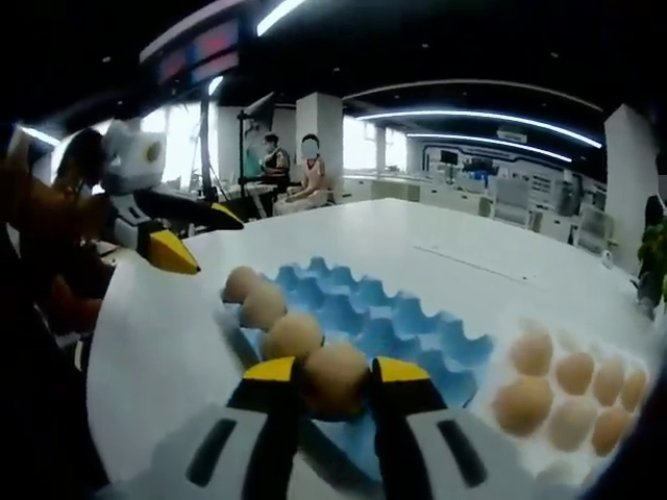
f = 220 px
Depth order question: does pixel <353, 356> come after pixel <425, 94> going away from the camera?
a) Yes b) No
b)
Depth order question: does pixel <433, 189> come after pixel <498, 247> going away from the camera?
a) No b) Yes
b)
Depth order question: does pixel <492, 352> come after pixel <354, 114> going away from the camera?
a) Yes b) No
b)
